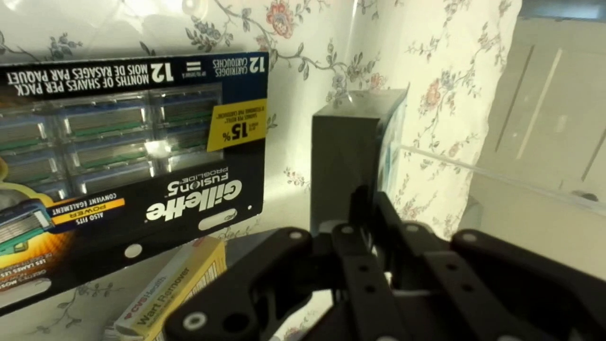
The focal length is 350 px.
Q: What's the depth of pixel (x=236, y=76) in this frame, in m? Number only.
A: 0.214
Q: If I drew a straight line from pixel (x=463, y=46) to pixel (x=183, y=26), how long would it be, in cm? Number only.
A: 32.9
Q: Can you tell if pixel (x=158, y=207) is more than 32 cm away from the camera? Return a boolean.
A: False
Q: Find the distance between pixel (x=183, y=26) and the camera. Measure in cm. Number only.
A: 19.5
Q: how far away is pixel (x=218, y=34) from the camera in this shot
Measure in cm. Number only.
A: 21.0
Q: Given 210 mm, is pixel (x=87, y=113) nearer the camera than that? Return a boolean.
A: True
